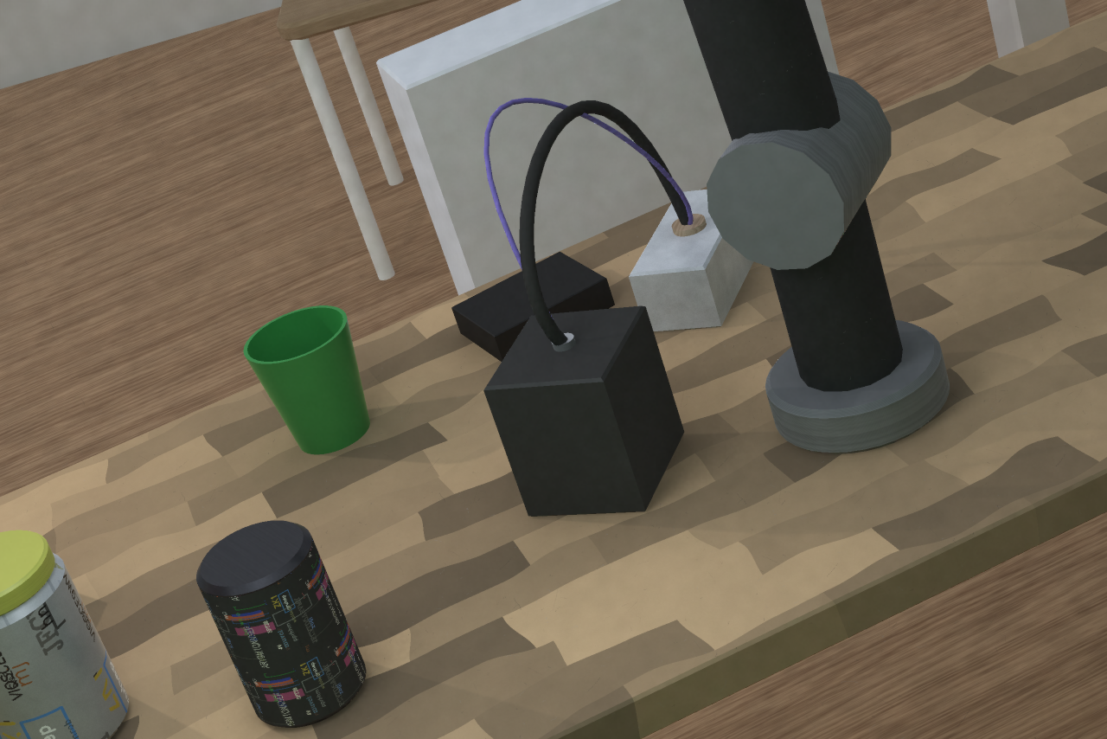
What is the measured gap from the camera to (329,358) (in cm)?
160.5

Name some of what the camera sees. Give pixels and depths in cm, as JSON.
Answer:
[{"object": "can", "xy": [282, 623], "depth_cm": 131.5}, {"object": "cup", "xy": [311, 376], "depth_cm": 160.4}]

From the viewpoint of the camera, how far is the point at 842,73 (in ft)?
12.428

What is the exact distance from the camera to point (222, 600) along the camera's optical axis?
130.9 cm

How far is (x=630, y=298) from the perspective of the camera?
1.719 meters

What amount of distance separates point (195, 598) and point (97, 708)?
15.2cm

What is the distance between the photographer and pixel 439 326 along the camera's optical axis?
5.816 feet

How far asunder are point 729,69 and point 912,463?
0.280 metres

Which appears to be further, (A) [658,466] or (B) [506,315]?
(B) [506,315]

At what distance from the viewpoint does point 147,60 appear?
498.8cm

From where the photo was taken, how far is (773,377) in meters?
1.481

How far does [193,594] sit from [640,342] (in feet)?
1.180

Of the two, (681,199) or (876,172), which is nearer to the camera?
(876,172)

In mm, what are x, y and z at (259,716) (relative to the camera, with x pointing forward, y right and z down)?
(1366, -183, 215)

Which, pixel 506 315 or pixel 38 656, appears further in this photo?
pixel 506 315

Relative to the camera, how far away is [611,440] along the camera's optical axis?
4.675ft

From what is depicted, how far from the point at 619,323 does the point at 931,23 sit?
8.354 ft

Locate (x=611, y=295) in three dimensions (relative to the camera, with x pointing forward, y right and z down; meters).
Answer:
(1.711, 0.045, -0.057)
